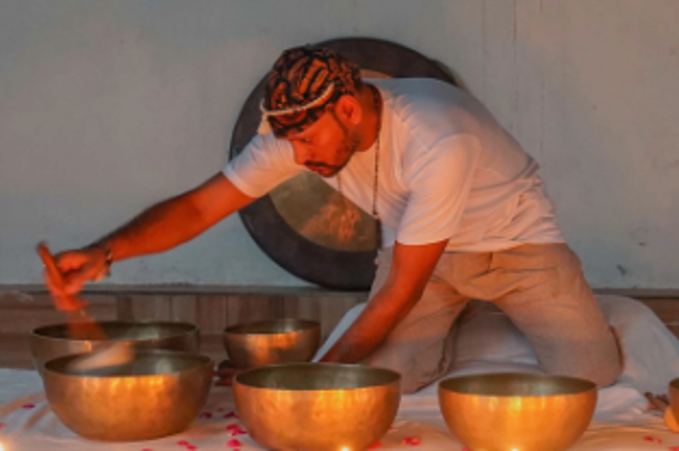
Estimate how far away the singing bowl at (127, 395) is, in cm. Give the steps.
Edges: (45, 395), (212, 382)
Actual size ≈ 36.4 cm
Apparent size = √((212 - 45)² + (395 - 382)²) = 168 px
Focal length ≈ 1420 px
Depth = focal length · actual size / apparent size = 1420 · 36.4 / 168 = 307.7 cm
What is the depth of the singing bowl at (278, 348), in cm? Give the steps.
Edges: (224, 348), (321, 335)
Actual size ≈ 25.3 cm
Apparent size = √((321 - 224)² + (348 - 335)²) = 98 px
Depth = focal length · actual size / apparent size = 1420 · 25.3 / 98 = 366.6 cm
